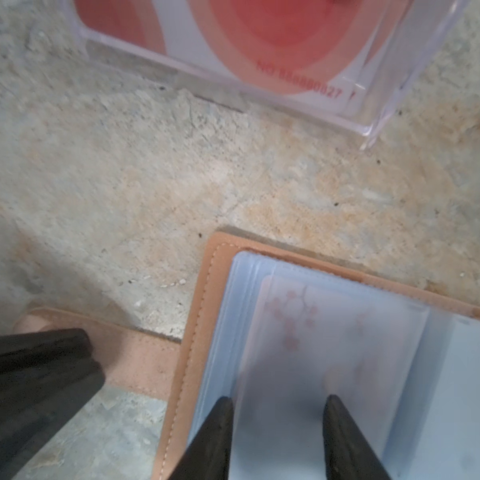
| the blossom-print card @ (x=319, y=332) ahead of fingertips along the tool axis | 0.9 centimeters |
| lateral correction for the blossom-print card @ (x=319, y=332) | right |
